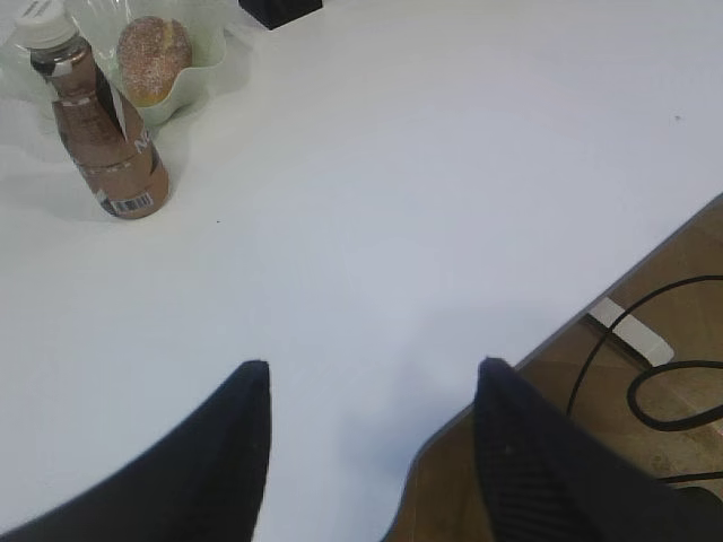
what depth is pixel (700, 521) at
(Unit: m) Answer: 0.06 m or so.
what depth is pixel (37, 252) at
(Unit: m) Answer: 0.43 m or so.
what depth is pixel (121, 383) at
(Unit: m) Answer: 0.36 m or so.
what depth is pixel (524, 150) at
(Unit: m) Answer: 0.47 m or so.
